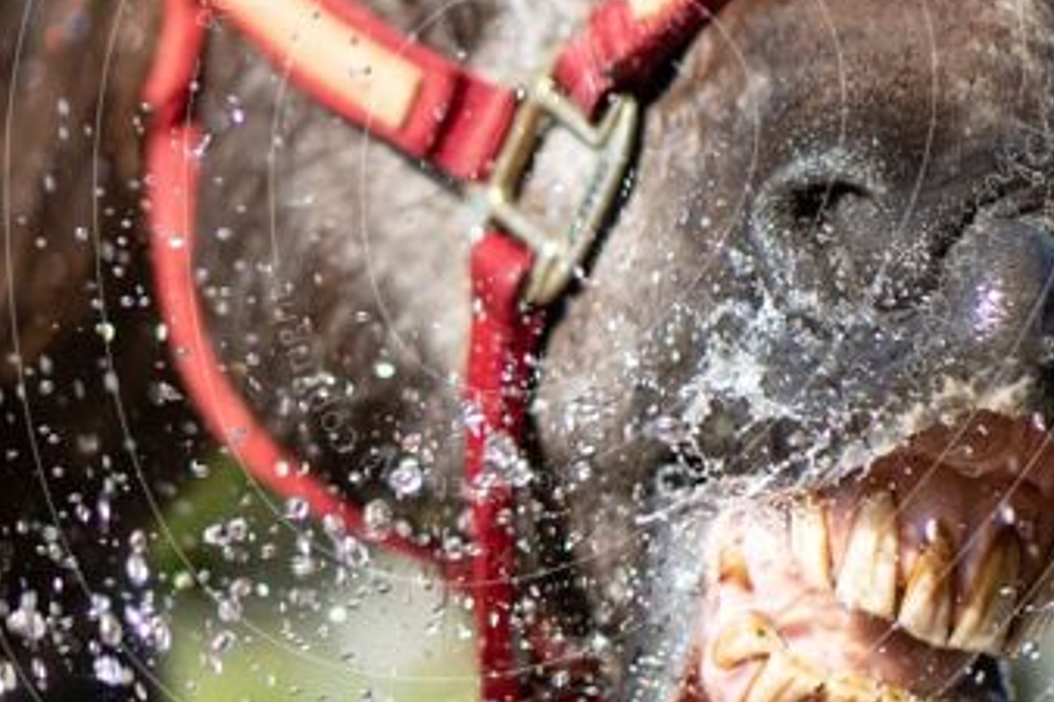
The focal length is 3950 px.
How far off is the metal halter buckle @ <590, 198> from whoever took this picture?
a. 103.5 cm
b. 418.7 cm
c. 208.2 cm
a
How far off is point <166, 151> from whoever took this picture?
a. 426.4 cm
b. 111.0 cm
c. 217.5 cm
b
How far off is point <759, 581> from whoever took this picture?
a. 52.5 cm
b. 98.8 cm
b
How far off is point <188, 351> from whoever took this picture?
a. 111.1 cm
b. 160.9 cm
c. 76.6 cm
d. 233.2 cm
a
